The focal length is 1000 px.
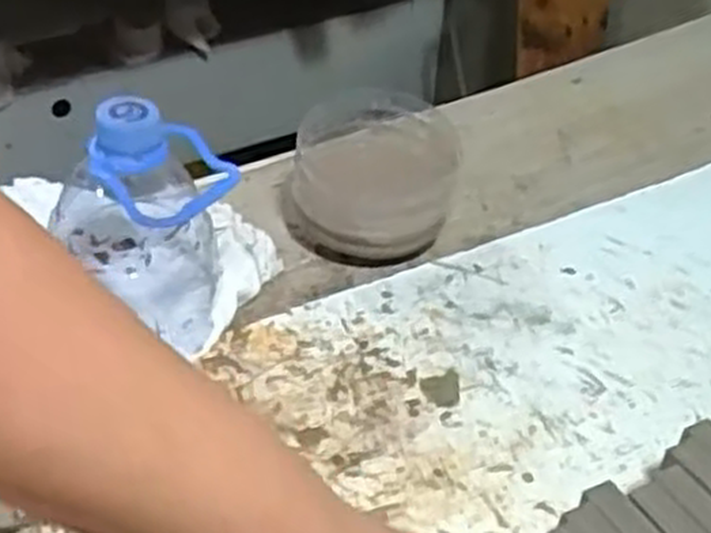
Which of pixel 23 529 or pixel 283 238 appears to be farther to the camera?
pixel 283 238

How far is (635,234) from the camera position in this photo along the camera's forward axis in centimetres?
64.4

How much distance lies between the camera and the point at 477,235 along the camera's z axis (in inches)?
25.44

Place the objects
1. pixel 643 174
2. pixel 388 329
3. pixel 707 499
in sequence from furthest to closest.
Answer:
pixel 643 174
pixel 388 329
pixel 707 499

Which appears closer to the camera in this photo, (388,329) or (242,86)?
(388,329)

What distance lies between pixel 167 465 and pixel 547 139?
0.574 metres

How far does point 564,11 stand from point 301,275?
3.611 ft

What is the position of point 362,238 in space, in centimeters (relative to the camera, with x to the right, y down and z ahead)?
(0.4, -1.7, 60.2)

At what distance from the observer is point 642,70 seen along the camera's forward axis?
0.830 m

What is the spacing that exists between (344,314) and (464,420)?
0.099 meters

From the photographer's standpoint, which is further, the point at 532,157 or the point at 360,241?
the point at 532,157

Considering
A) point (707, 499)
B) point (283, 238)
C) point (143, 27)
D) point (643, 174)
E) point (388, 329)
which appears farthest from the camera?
point (143, 27)

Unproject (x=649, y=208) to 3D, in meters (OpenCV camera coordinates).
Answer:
(0.193, -0.038, 0.668)

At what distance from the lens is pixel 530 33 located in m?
1.567

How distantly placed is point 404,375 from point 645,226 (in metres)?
0.214

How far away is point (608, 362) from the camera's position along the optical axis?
55.8 centimetres

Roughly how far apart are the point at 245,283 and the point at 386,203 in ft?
0.317

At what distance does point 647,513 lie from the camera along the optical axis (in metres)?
0.417

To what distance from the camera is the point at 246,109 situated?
1.695 metres

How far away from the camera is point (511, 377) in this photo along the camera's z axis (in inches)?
21.31

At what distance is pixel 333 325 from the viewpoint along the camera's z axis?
56.6 centimetres

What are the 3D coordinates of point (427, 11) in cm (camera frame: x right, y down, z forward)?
(12.8, -45.2, 178.6)

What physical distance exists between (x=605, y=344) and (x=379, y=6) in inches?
51.29
